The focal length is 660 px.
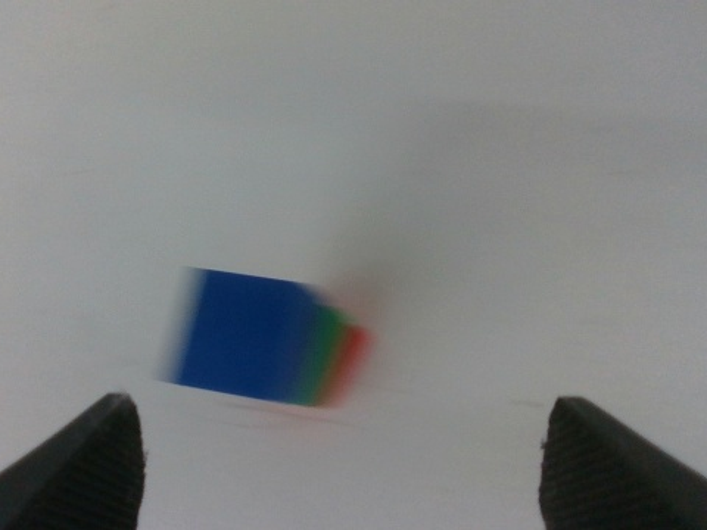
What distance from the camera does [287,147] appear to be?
44.4 centimetres

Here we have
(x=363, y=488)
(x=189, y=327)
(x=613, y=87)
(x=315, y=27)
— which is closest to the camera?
(x=189, y=327)

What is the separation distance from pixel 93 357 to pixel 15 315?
0.217 feet

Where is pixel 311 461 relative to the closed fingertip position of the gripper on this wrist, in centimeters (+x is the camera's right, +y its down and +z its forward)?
(-2.2, 8.5, 27.9)

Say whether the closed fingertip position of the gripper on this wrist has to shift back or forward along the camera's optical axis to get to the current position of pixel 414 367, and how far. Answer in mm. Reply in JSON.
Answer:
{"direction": "forward", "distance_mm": 285}

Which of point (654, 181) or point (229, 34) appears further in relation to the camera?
point (229, 34)

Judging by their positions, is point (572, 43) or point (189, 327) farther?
point (572, 43)

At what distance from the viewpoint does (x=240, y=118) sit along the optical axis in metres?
0.45

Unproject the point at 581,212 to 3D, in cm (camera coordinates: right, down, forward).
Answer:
(13.6, -3.1, 41.5)

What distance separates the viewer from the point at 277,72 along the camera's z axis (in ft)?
1.50

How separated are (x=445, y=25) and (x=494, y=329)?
0.671 ft

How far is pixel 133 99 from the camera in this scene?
0.47m

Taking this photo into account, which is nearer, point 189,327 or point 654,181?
point 189,327

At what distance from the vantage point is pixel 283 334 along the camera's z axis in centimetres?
27.9

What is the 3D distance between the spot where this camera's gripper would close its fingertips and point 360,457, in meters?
0.29

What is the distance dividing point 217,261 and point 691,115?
0.30 metres

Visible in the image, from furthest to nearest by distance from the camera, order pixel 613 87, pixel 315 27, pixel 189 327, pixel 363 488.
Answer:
pixel 315 27 > pixel 613 87 > pixel 363 488 > pixel 189 327

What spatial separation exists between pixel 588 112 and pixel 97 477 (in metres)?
0.40

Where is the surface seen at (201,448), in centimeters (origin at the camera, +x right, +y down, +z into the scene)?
(-9.4, 11.4, 40.6)

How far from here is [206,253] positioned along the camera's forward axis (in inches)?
17.07

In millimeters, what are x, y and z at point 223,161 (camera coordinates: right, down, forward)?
(-88, -71, 447)

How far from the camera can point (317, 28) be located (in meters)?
0.46

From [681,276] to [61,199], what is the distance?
0.40m

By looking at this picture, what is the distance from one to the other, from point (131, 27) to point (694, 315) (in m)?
0.41

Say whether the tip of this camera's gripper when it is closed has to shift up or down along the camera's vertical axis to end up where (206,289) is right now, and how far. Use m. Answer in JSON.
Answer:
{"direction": "up", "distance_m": 0.022}

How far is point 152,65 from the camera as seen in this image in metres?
0.47

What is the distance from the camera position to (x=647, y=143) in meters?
0.42
